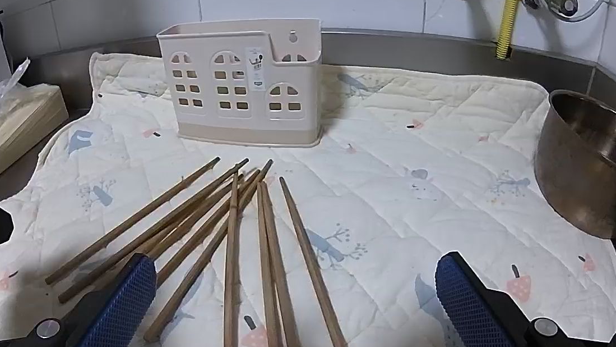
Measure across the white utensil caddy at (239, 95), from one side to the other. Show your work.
Actual size ≈ 15.5 cm
Edges: (239, 20), (240, 144)
Size in the image = √((240 - 239)² + (144 - 20)²) = 124 px
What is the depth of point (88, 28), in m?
0.523
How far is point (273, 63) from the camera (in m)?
0.361
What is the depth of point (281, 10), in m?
0.466
